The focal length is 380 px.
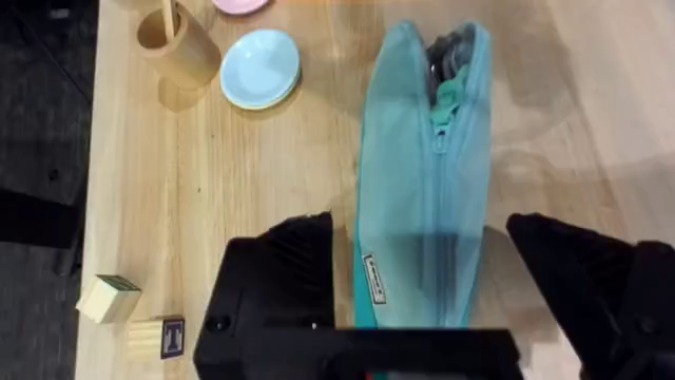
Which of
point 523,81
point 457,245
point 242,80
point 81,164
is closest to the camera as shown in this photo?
point 457,245

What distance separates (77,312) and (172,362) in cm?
128.9

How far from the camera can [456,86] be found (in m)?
0.225

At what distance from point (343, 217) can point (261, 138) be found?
0.358ft

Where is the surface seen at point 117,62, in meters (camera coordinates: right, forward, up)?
(-0.235, 0.416, 0.142)

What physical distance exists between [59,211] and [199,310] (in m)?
1.221

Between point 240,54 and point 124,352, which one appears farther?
point 240,54

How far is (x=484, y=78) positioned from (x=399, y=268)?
0.409 feet

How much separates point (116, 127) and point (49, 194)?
1400 millimetres

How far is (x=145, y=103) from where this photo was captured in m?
0.393

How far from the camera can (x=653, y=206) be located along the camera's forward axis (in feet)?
0.884

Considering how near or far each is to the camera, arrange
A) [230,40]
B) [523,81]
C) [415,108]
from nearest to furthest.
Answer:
[415,108], [523,81], [230,40]

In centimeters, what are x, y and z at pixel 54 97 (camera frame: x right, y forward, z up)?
(-117.5, 160.9, 40.3)

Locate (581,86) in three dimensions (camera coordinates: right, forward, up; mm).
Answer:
(194, 302, 85)

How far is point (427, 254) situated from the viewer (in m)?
0.209

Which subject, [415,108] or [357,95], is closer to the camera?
[415,108]

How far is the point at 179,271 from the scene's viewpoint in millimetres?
336

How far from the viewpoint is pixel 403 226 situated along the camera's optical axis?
22.3 cm

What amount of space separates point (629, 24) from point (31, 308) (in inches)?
70.13

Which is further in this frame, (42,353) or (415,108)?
(42,353)

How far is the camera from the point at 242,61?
0.367 m

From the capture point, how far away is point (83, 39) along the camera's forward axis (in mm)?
1654

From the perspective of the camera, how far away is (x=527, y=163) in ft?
0.970
